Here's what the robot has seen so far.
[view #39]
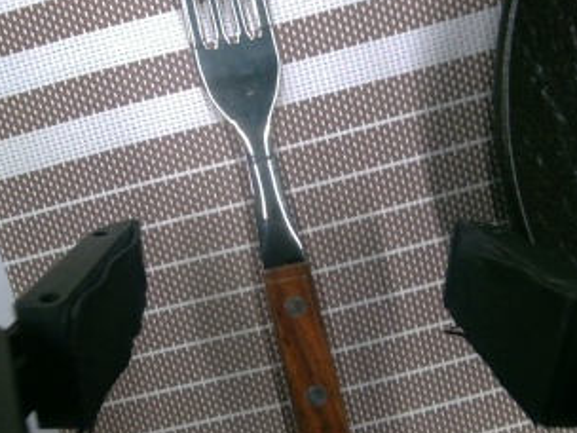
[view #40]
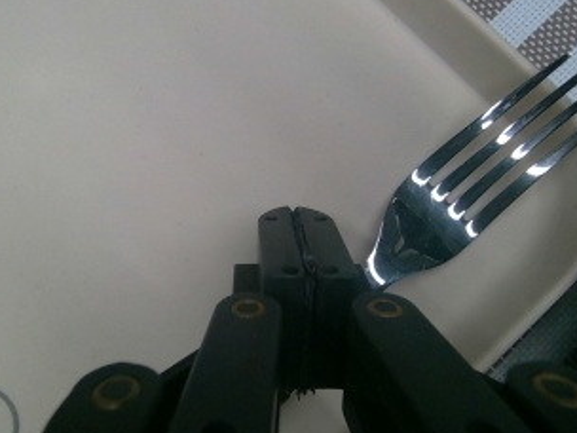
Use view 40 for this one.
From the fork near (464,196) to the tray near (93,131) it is 10.8 cm.
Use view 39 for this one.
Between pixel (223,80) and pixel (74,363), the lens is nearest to pixel (74,363).
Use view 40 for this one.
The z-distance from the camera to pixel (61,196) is 11.5 cm.
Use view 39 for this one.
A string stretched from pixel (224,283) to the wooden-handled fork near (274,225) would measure 2.4 cm.
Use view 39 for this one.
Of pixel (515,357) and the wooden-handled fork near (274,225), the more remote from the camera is the wooden-handled fork near (274,225).
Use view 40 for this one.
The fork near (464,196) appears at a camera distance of 11.8 cm.
